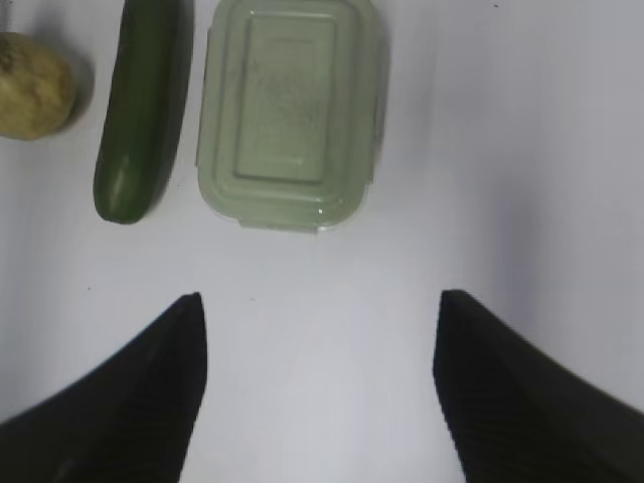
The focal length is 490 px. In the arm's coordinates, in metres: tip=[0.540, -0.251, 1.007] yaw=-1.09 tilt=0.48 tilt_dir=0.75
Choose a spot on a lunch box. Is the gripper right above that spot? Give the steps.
Lunch box: pixel (291, 111)
Going straight down, the gripper lands at: (356, 270)
Error right in the picture ≈ -0.034 m
Error up in the picture ≈ 0.095 m
Picture right, in the arm's axes = (cos(yaw), sin(yaw)) = (cos(-1.09), sin(-1.09)) = (0.462, -0.887)
Picture up, in the arm's axes = (-sin(yaw), cos(yaw)) = (0.887, 0.462)
Move = error right × picture right + error up × picture up = -0.034 × (0.462, -0.887) + 0.095 × (0.887, 0.462) = (0.069, 0.074) m
New position = tip + move = (0.540, -0.251) + (0.069, 0.074) = (0.609, -0.177) m
Distance to move = √(0.069² + 0.074²) = 0.101 m
Lined up (within 0.02 m)? 0.101 ≥ 0.02, so no
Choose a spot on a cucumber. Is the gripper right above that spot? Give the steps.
Cucumber: pixel (142, 105)
Going straight down, the gripper lands at: (356, 270)
Error right in the picture ≈ -0.133 m
Error up in the picture ≈ 0.106 m
Picture right, in the arm's axes = (cos(yaw), sin(yaw)) = (cos(-1.09), sin(-1.09)) = (0.462, -0.887)
Picture up, in the arm's axes = (-sin(yaw), cos(yaw)) = (0.887, 0.462)
Move = error right × picture right + error up × picture up = -0.133 × (0.462, -0.887) + 0.106 × (0.887, 0.462) = (0.033, 0.167) m
New position = tip + move = (0.540, -0.251) + (0.033, 0.167) = (0.573, -0.084) m
Distance to move = √(0.033² + 0.167²) = 0.170 m
Lined up (within 0.02 m)? 0.170 ≥ 0.02, so no
